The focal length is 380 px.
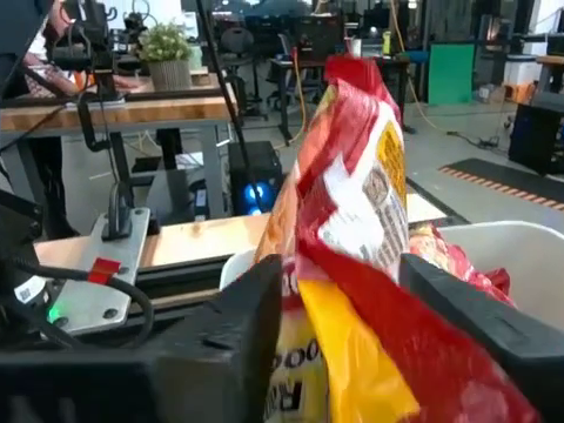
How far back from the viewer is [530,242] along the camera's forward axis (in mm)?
217

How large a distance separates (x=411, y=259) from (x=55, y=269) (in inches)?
10.05

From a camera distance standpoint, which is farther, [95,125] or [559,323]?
[95,125]

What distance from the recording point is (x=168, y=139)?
2.597 metres

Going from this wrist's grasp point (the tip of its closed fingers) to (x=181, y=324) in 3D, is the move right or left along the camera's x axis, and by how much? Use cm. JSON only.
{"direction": "left", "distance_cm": 3.7}

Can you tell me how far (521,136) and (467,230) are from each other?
125.38 inches

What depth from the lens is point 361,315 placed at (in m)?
0.078

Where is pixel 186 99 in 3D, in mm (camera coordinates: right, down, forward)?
(-306, -364, 1264)

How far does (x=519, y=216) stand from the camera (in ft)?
6.849

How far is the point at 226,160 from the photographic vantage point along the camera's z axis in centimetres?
173.5

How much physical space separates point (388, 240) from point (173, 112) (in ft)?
3.957

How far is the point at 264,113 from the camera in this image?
4.349 metres

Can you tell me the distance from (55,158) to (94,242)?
1.440 m

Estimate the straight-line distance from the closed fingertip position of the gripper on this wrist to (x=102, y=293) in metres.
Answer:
0.235

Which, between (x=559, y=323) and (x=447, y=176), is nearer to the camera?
(x=559, y=323)

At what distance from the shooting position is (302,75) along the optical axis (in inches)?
147.86

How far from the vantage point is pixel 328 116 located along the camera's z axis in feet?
0.338

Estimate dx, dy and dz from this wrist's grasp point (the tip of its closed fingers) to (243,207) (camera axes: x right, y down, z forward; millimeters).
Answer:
(-183, -37, 1598)

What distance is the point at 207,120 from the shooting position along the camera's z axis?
1.239m

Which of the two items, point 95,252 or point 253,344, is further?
point 95,252

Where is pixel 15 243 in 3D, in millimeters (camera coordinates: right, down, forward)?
(-152, 19, 232)

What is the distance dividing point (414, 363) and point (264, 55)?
14.522 feet

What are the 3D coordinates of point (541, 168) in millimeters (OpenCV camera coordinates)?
(1921, -318, 2665)

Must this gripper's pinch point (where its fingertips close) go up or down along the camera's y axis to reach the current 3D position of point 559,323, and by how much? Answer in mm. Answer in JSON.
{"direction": "down", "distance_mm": 43}

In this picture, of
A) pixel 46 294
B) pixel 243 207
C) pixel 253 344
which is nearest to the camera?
pixel 253 344

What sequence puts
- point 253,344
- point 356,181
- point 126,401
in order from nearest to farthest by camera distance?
point 126,401 → point 253,344 → point 356,181

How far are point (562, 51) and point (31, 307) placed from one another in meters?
3.766
